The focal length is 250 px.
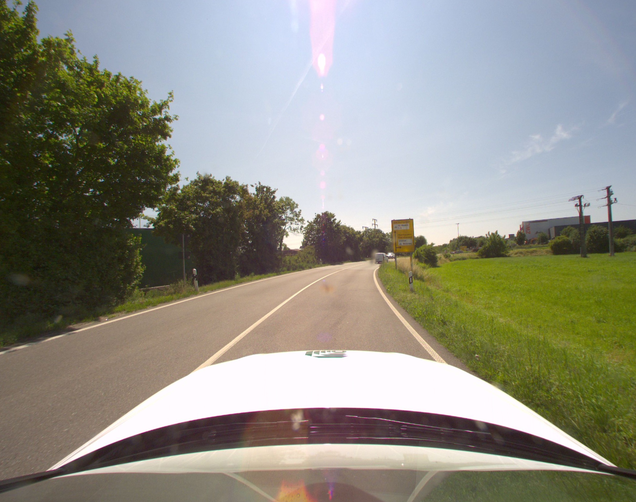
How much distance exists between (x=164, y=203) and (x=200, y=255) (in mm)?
6220

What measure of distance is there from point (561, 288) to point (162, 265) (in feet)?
112

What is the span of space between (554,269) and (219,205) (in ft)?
117

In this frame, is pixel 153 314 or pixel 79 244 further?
pixel 79 244

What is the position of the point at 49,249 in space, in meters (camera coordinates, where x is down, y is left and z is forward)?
(-0.05, 7.48, 7.18)

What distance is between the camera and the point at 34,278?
21.6 ft

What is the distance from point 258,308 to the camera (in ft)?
24.5

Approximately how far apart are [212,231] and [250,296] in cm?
730

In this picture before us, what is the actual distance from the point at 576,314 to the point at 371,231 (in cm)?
6044

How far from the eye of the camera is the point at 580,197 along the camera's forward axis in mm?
55730

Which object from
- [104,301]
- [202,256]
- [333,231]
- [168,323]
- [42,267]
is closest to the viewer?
[168,323]

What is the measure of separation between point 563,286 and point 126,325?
21.8 metres

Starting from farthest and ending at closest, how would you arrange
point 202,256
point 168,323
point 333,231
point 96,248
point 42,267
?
point 333,231 → point 202,256 → point 96,248 → point 42,267 → point 168,323

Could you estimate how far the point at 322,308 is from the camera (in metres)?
7.37

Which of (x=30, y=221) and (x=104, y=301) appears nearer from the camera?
(x=30, y=221)

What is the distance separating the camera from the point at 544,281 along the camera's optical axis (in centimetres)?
1855

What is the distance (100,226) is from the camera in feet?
27.4

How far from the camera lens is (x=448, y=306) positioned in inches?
275

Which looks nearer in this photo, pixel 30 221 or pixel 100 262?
pixel 30 221

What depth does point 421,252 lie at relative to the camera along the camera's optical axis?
147ft

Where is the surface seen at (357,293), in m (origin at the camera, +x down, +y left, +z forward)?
(1.69, -1.61, 10.10)

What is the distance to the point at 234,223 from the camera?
684 inches

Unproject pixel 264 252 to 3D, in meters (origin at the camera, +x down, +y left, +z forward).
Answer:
(0.10, 4.91, 23.17)
